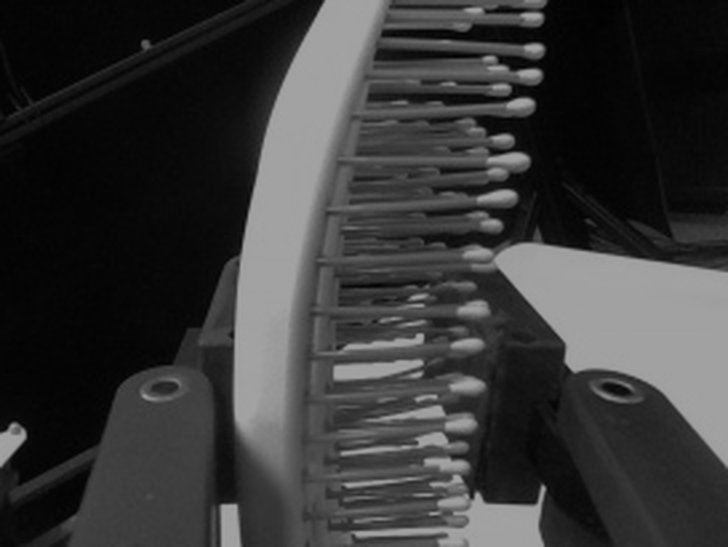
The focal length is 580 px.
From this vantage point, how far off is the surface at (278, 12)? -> 113.0 cm
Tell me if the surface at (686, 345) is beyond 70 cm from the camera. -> No
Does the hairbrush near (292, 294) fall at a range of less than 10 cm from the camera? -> Yes
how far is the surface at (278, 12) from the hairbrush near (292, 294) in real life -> 119.3 cm
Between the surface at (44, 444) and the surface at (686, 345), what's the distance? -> 111.9 cm
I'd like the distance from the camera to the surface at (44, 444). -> 108.5 cm
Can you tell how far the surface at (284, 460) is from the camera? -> 7.0 cm
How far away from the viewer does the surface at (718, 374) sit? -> 38.7 cm
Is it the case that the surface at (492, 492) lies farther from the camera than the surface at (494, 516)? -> No
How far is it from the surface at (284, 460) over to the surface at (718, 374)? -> 39.3 cm
